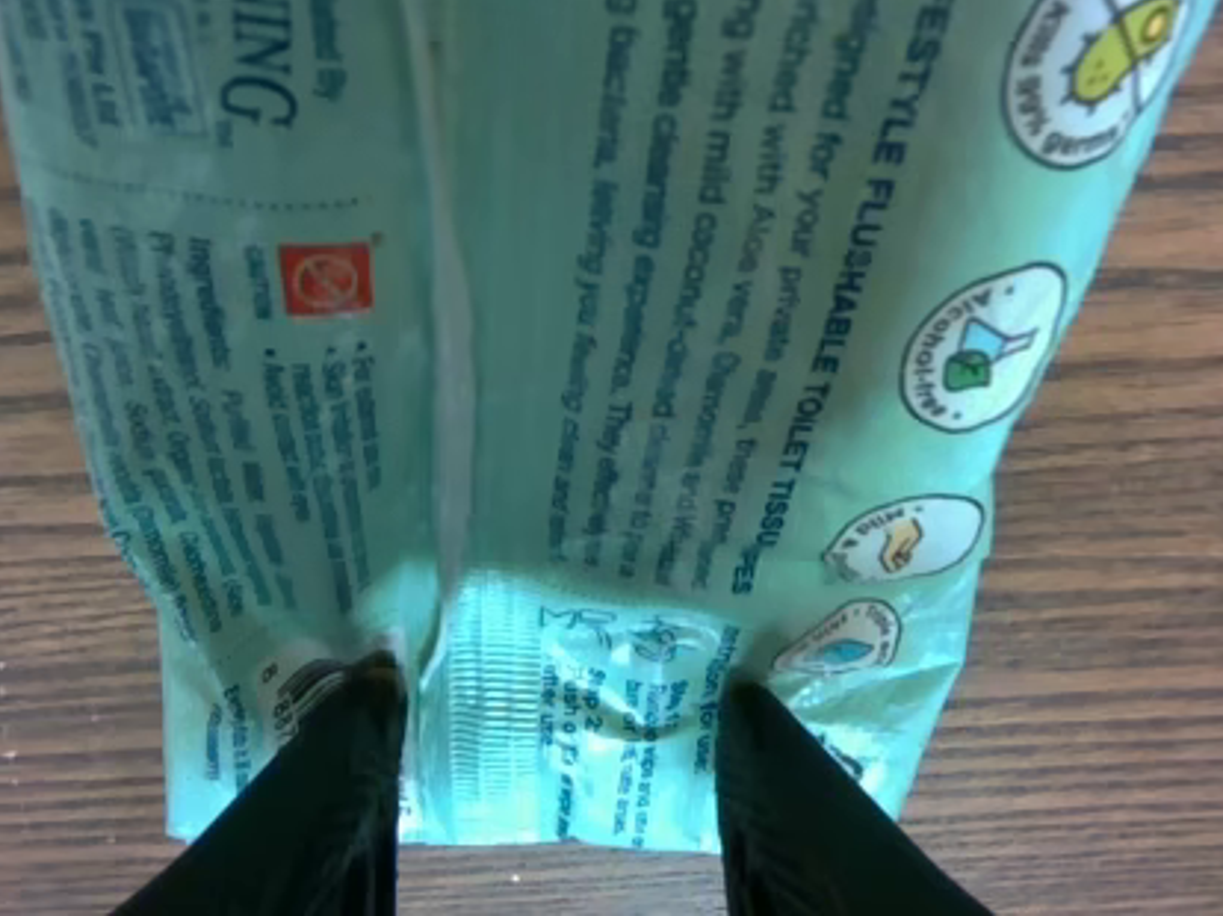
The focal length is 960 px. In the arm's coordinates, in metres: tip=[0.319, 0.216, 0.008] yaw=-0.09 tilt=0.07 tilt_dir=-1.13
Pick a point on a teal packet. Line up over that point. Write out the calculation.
Teal packet: at (577, 172)
Where the gripper would land: (577, 718)
Offset right in the image ≈ 0.000 m
Offset up in the image ≈ 0.056 m
Image right, in the arm's axes = (cos(yaw), sin(yaw)) = (cos(-0.09), sin(-0.09)) = (0.996, -0.090)
Image up, in the arm's axes = (-sin(yaw), cos(yaw)) = (0.090, 0.996)
Move = offset right * image right + offset up * image up = 0.000 * (0.996, -0.090) + 0.056 * (0.090, 0.996) = (0.005, 0.056) m
New position = tip + move = (0.319, 0.216) + (0.005, 0.056) = (0.324, 0.272) m
Distance to move = sqrt(0.005^2 + 0.056^2) = 0.056 m
Lined up before moving (within 0.02 m)? 0.056 >= 0.02, so no
